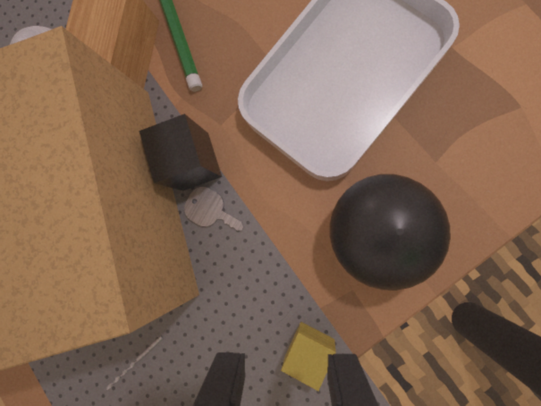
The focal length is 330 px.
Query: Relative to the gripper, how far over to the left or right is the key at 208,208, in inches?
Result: Best guess: 2.3 inches left.
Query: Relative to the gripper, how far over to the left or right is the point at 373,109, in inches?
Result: Best guess: 2.5 inches right.
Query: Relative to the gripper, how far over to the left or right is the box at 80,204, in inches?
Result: Best guess: 4.1 inches left.
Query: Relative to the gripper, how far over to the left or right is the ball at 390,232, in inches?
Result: Best guess: 2.1 inches right.
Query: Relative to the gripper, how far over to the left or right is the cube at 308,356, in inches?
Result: Best guess: 0.5 inches right.
